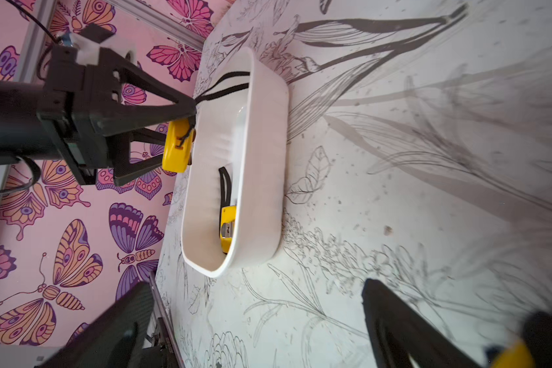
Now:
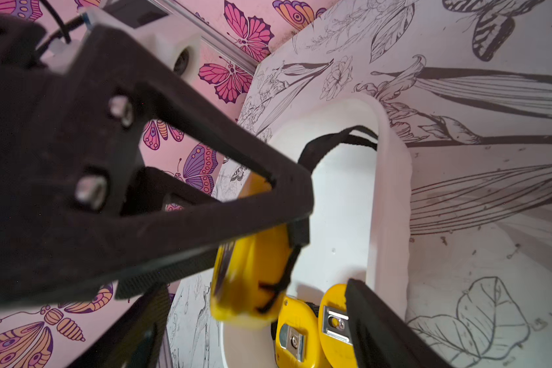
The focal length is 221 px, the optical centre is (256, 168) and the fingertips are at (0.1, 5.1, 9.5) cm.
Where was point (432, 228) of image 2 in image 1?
[298, 131]
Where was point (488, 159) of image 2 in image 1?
[322, 78]
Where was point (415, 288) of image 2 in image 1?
[290, 170]
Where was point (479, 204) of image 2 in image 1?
[317, 107]
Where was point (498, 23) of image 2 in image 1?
out of view
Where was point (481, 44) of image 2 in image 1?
[323, 2]
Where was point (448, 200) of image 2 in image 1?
[305, 110]
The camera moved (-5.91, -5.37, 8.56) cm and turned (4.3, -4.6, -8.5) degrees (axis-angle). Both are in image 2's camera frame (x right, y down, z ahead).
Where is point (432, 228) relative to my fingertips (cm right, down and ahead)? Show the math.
Same point in image 1: (298, 131)
Lens distortion: small
Corrected for the turn = (298, 131) rotated by (-4.3, 4.6, 8.5) degrees = (320, 155)
Parallax in x = 320 - 432 = -112 px
Pixels from centre = 320 - 256 = 64 px
Depth = (focal length × move right - pixels from centre × move ahead) / parallax = (221 × (-5.91) - 64 × 8.56) / (-112) = (-1306.11 - 547.84) / (-112) = -1853.95 / (-112) = 16.6 cm
Right of the camera ≈ 13.2 cm
Down from the camera ≈ 4.3 cm
From the fingertips = (right, down, depth) - fingertips = (13.2, 4.3, 16.6) - (0.1, 5.1, 9.5) = (13.1, -0.8, 7.1) cm
Would the fingertips close on that exact spot? no
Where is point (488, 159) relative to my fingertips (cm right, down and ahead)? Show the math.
Same point in image 1: (322, 78)
Lens distortion: small
Corrected for the turn = (322, 78) rotated by (-4.3, 4.6, 8.5) degrees = (351, 106)
Parallax in x = 351 - 488 = -137 px
Pixels from centre = 351 - 256 = 95 px
Depth = (focal length × move right - pixels from centre × move ahead) / parallax = (221 × (-5.91) - 95 × 8.56) / (-137) = (-1306.11 - 813.2) / (-137) = -2119.31 / (-137) = 15.5 cm
Right of the camera = (x - centre x) × depth / focal length = (488 - 256) × 15.5 / 221 = 16.3 cm
Down from the camera = (y - centre y) × depth / focal length = (159 - 168) × 15.5 / 221 = -0.6 cm
From the fingertips = (right, down, depth) - fingertips = (16.3, -0.6, 15.5) - (0.1, 5.1, 9.5) = (16.2, -5.7, 6.0) cm
Would the fingertips close on that exact spot? no
